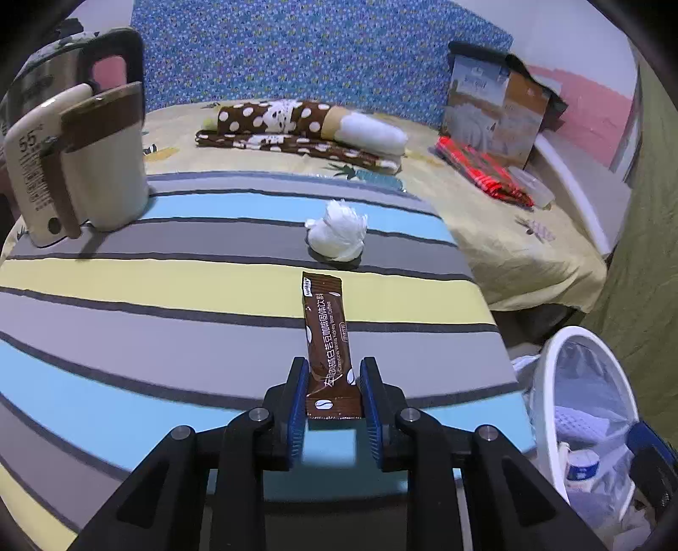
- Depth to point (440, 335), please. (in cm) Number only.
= 16.6
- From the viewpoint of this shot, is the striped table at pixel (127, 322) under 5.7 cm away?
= nope
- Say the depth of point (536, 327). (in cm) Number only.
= 81.8
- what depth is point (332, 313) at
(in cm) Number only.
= 14.6
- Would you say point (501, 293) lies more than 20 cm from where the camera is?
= yep
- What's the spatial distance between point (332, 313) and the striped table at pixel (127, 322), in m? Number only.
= 0.133
